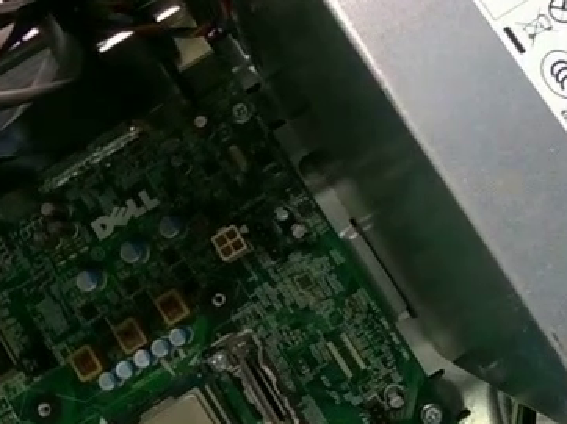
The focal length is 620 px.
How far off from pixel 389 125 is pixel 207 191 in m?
0.143

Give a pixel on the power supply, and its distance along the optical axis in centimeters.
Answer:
[525,79], 9.0 centimeters

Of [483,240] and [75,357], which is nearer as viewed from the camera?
[483,240]

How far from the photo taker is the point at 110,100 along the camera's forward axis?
0.189 meters

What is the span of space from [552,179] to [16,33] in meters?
0.118

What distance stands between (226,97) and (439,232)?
146 mm

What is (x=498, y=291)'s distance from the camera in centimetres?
9.5

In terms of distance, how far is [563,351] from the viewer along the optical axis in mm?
84

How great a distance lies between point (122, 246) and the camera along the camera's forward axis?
23.0 cm

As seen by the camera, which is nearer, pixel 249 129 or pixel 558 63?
pixel 558 63

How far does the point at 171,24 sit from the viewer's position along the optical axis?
0.210 metres

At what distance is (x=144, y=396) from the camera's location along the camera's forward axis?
226 millimetres

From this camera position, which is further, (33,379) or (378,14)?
(33,379)

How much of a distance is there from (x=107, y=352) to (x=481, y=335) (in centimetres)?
14.8

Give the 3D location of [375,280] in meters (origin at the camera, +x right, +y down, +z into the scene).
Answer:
(0.035, 0.026, 0.231)

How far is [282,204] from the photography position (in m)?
0.234

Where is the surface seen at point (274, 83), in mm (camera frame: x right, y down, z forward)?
(-3, -48, 235)

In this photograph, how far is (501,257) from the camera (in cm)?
8.7
